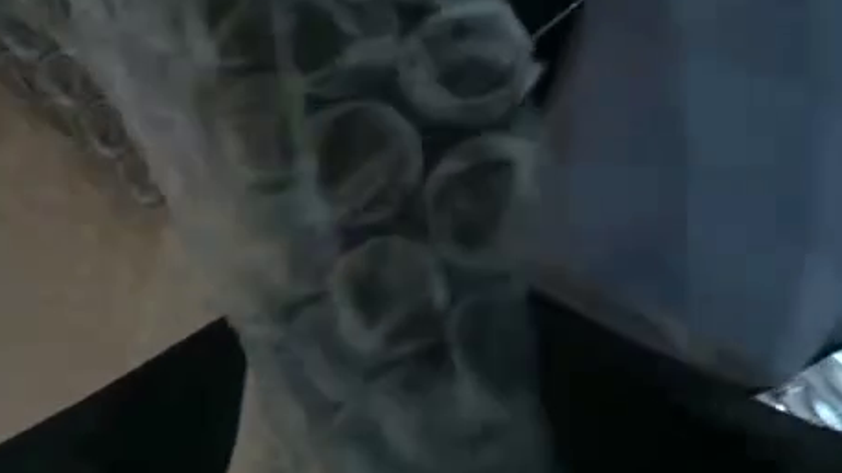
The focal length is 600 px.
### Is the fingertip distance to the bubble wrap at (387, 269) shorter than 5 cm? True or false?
true

